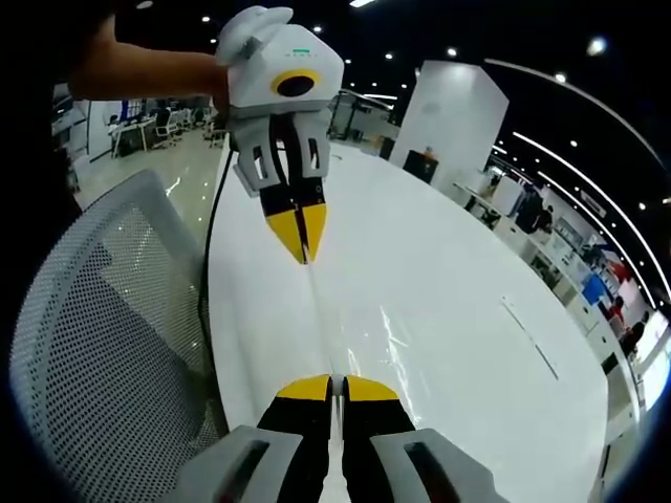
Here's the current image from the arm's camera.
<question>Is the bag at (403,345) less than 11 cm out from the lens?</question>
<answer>no</answer>
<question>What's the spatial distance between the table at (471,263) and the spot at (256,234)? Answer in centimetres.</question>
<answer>55.2 cm</answer>
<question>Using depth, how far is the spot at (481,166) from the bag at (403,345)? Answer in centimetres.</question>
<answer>317.5 cm</answer>
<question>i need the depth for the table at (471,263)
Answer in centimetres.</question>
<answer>54.4 cm</answer>
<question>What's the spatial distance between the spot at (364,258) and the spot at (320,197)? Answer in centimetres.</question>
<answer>23.9 cm</answer>
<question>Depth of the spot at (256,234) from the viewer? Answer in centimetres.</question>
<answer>37.5 cm</answer>
